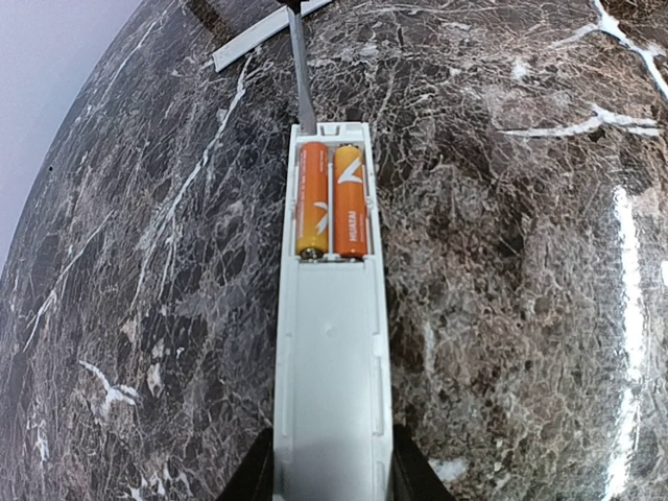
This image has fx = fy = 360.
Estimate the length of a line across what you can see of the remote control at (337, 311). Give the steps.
True size ~ 2.9 cm
Opposite edges: (278, 311), (386, 312)
Apparent size = sqrt((386 - 278)**2 + (312 - 311)**2) = 108 px
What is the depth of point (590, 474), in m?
0.074
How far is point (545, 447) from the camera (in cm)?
8.4
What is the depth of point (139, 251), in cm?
19.3
